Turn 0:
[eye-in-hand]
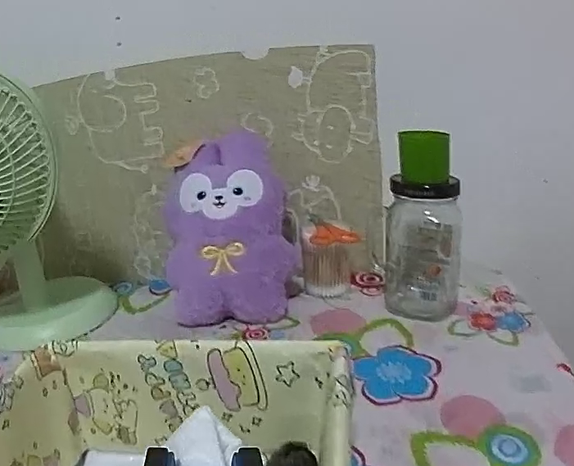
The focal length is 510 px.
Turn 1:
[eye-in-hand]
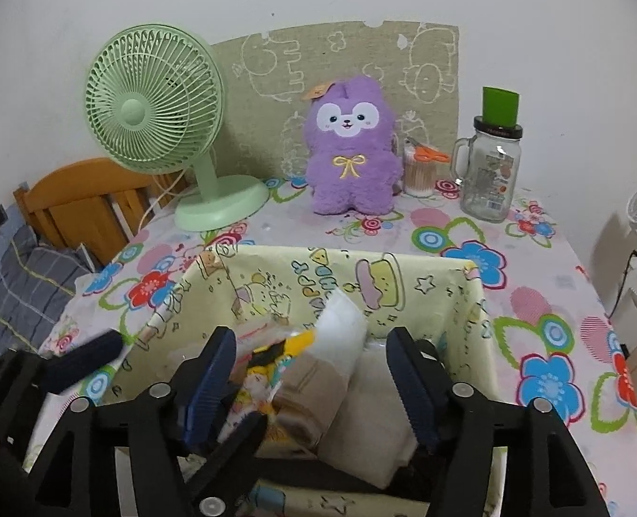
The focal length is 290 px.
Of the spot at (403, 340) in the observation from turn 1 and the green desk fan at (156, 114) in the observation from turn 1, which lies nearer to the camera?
the spot at (403, 340) in the observation from turn 1
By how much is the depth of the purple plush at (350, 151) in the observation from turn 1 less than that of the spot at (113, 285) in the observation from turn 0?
0.293 m
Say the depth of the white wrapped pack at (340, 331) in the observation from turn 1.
around 0.152 m
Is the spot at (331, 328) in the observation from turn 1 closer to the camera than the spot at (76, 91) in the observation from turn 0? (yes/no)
yes
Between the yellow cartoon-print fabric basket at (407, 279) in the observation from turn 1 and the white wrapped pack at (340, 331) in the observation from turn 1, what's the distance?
around 0.062 m
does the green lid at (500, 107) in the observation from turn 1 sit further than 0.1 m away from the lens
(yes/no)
yes
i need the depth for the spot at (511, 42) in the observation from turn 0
around 0.565 m
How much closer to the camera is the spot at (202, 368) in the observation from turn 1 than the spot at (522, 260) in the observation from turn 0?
0.558 m
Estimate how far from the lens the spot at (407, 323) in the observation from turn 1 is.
around 0.206 m
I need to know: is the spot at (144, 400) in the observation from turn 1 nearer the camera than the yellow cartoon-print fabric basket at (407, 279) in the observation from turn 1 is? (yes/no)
yes
